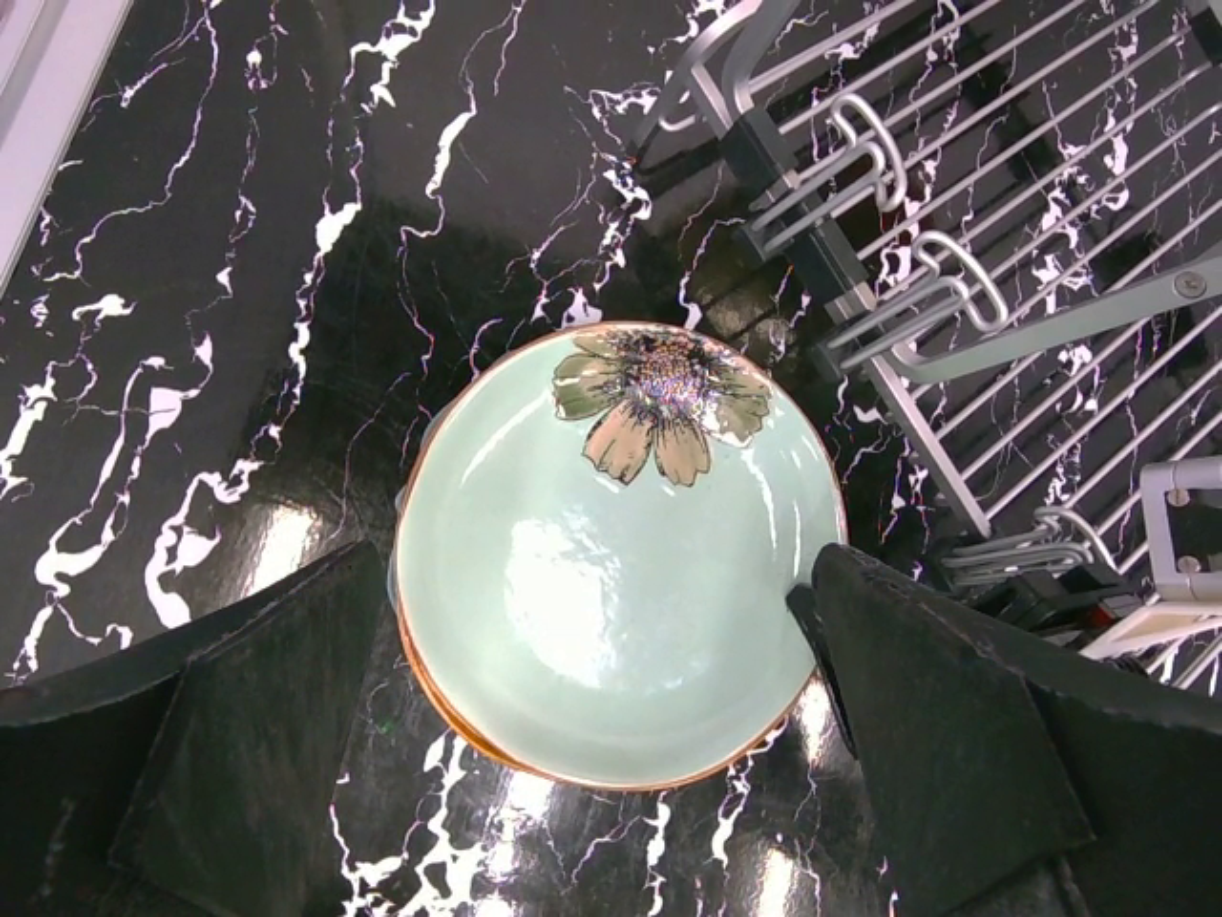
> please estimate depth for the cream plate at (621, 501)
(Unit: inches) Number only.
13.3
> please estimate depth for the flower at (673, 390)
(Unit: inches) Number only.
13.3
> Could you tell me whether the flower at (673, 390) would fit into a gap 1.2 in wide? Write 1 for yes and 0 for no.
0
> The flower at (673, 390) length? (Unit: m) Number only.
0.095
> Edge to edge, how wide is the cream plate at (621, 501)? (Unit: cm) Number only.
17.6
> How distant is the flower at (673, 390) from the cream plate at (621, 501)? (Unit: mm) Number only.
55
